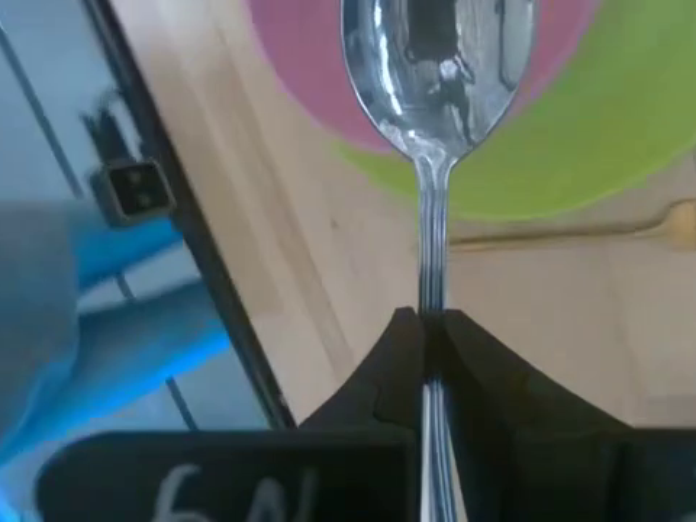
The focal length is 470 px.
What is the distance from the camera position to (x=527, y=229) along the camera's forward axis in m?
0.252

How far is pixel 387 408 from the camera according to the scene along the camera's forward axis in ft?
0.207

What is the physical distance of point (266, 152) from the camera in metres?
0.332

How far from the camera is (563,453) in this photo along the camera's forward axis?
0.046 m

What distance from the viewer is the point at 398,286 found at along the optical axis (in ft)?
1.017

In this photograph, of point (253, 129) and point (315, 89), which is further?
point (253, 129)

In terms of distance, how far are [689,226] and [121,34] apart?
15.89 inches

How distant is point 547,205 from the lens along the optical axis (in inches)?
9.02

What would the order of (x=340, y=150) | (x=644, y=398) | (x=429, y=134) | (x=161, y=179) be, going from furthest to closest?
1. (x=161, y=179)
2. (x=340, y=150)
3. (x=644, y=398)
4. (x=429, y=134)

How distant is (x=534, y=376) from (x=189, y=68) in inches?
13.58

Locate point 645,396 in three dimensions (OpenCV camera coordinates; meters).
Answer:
(0.166, 0.075, 0.245)

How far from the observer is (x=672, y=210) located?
0.691 feet

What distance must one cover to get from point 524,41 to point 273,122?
0.793ft

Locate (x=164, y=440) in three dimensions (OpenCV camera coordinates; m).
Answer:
(-0.013, 0.013, 0.036)

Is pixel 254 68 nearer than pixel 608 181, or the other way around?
pixel 608 181

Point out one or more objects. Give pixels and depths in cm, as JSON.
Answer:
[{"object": "silver spoon", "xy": [434, 65], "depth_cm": 9.9}, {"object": "gold fork", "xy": [653, 224], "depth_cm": 21.7}, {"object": "pink bowl", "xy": [306, 60], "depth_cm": 21.5}]

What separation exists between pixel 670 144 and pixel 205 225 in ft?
1.062

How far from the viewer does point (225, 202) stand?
36.9 cm
